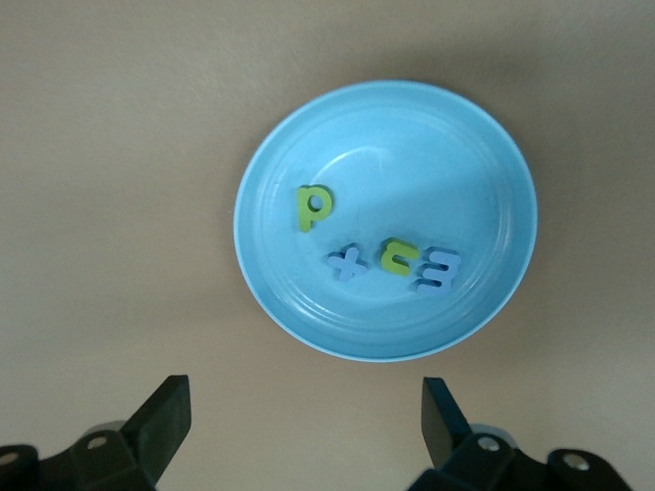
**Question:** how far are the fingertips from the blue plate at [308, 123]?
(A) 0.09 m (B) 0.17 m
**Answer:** (B)

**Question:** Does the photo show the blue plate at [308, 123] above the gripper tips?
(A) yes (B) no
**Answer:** (A)

